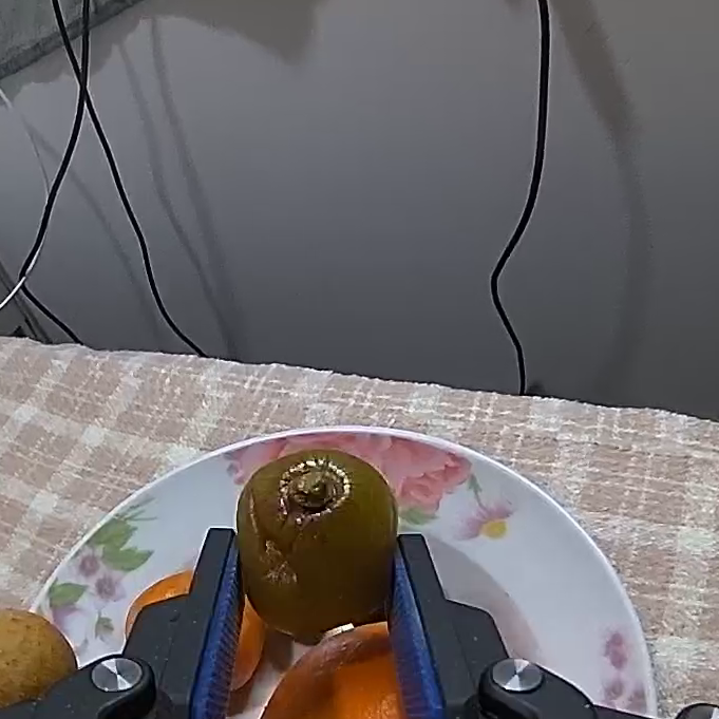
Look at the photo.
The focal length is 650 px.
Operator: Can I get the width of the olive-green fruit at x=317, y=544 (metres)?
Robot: 0.027
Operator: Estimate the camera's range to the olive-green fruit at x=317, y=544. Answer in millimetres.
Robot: 105
